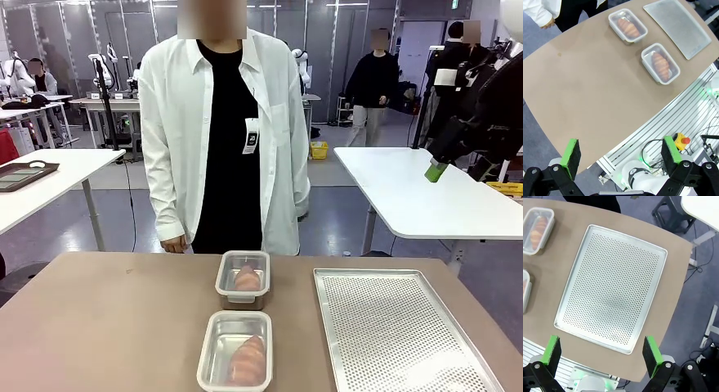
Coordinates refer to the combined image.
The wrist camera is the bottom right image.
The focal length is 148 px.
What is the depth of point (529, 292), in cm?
52.8
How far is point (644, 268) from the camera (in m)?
0.506
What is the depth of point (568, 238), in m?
0.525
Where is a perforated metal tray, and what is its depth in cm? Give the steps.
Position in the image: (614, 286)
Opposite edges: (591, 341), (629, 235)
Size in pixels = √((629 - 591)² + (341 - 235)²) = 113 px
Real size ≈ 41.3 cm
Distance from the camera = focal length · real size / size in pixels = 148 · 41.3 / 113 = 54.1 cm
